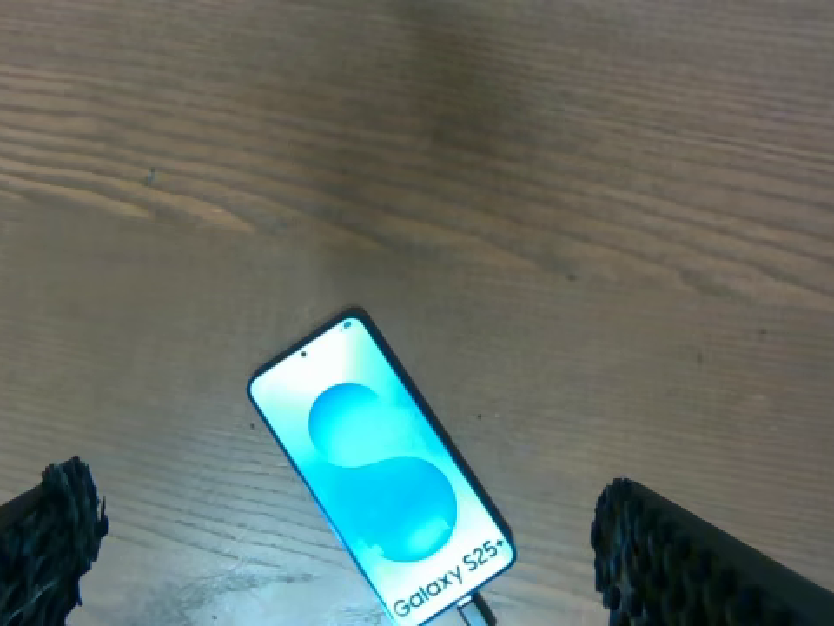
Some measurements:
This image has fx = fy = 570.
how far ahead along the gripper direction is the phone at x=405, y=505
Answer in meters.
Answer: ~0.151 m
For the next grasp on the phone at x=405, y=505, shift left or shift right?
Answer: right
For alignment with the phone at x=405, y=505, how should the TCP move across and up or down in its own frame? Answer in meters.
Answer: right 0.031 m / down 0.148 m
